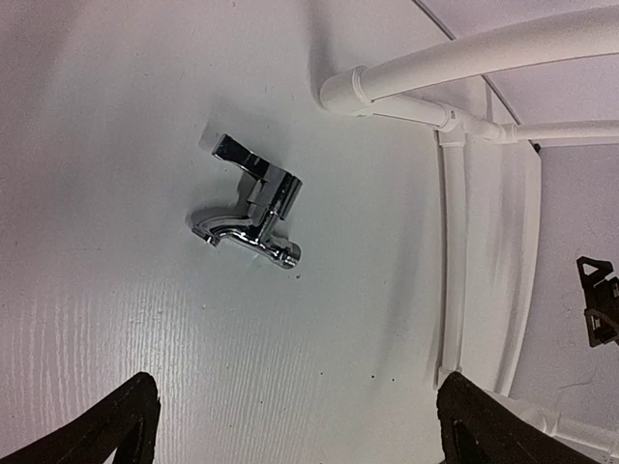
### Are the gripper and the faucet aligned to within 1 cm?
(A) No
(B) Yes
(A)

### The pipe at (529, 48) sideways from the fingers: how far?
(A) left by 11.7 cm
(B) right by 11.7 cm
(B)

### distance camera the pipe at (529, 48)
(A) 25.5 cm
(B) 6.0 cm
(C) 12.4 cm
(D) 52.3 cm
(C)

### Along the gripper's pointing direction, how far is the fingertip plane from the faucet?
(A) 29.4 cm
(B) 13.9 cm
(B)

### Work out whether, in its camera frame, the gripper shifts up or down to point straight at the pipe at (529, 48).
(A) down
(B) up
(B)

